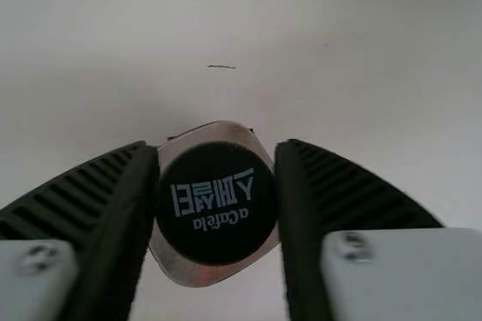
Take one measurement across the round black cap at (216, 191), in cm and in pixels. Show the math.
Physical size ≈ 3.9 cm
Opposite edges: (216, 142), (216, 264)
Size in the image = 264 - 142 = 122 px
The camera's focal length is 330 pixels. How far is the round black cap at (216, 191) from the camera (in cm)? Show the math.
Depth = focal length · physical size / size in the image = 330 · 3.9 / 122 = 10.5 cm
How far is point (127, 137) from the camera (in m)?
0.26
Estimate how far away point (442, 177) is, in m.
0.28
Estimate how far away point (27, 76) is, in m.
0.26
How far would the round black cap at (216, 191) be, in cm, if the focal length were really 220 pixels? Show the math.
Depth = focal length · physical size / size in the image = 220 · 3.9 / 122 = 7.0 cm
